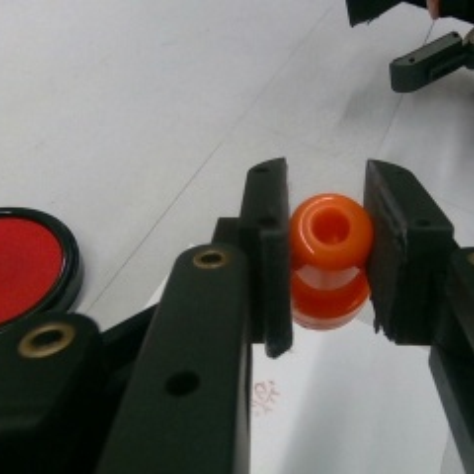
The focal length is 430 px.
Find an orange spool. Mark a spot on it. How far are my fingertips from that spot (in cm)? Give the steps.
Where the fingertips would meet: at (315, 218), depth ≈ 10.8 cm
Orange spool: at (328, 222), depth ≈ 10.4 cm
Ahead = object depth - fingertip depth = 10.4 - 10.8 = -0.4 cm
Right of the fingertips ≈ 0.3 cm
Down from the fingertips ≈ 0.1 cm
Straight-line distance = √(ahead² + right² + down²) = √((-0.4)² + 0.3² + 0.1²) = 0.5 cm
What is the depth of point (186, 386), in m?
0.055
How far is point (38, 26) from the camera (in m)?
0.307
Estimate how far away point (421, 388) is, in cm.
19.6
